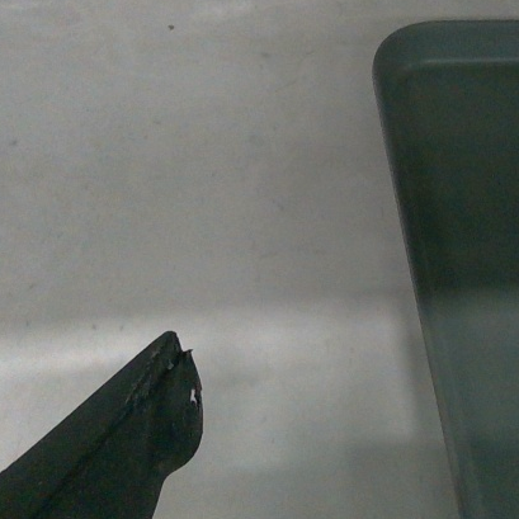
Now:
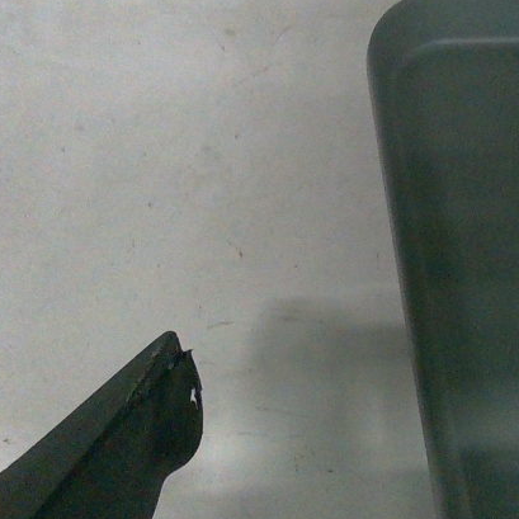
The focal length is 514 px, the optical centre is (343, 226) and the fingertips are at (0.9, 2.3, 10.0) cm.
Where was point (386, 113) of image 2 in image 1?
[389, 113]
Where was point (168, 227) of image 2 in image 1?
[225, 192]
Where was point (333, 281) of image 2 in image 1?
[350, 230]
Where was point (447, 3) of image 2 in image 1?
[432, 33]
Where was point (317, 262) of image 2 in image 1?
[338, 217]
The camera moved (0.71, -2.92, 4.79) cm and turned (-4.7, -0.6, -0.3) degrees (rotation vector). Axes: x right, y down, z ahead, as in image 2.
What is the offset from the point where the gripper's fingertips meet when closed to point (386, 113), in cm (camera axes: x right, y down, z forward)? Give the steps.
In image 1: (389, 113)
Lens distortion: small
Corrected for the turn = (389, 113) rotated by (4.7, 0.6, 0.3) degrees = (396, 68)
Shift in y = 68 - 113 = -45 px
Pixels from centre = 68 - 226 = -158 px
Depth = (focal length * move down - pixels from centre * move ahead) / shift = (514 * (-2.92) - (-158) * 4.79) / (-45) = (-1500.88 - (-756.82)) / (-45) = -744.06 / (-45) = 16.5 cm
Right of the camera = (x - centre x) * depth / focal length = (386 - 343) * 16.5 / 514 = 1.4 cm
Down from the camera = (y - centre y) * depth / focal length = (113 - 226) * 16.5 / 514 = -3.6 cm
Offset = (right, down, depth) - fingertips = (1.4, -3.6, 16.5) - (0.9, 2.3, 10.0) = (0.5, -5.9, 6.5) cm
Between the fingers? no
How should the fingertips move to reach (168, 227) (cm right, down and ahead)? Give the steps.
In image 1: (225, 192)
Lens distortion: small
Corrected for the turn = (225, 192) rotated by (4.7, 0.6, 0.3) degrees = (230, 149)
Shift in y = 149 - 227 = -78 px
Pixels from centre = 149 - 226 = -77 px
Depth = (focal length * move down - pixels from centre * move ahead) / shift = (514 * (-2.92) - (-77) * 4.79) / (-78) = (-1500.88 - (-368.83)) / (-78) = -1132.05 / (-78) = 14.5 cm
Right of the camera = (x - centre x) * depth / focal length = (168 - 343) * 14.5 / 514 = -4.9 cm
Down from the camera = (y - centre y) * depth / focal length = (227 - 226) * 14.5 / 514 = 0.0 cm
Offset = (right, down, depth) - fingertips = (-4.9, 0.0, 14.5) - (0.9, 2.3, 10.0) = (-5.8, -2.3, 4.5) cm
Between the fingers? no
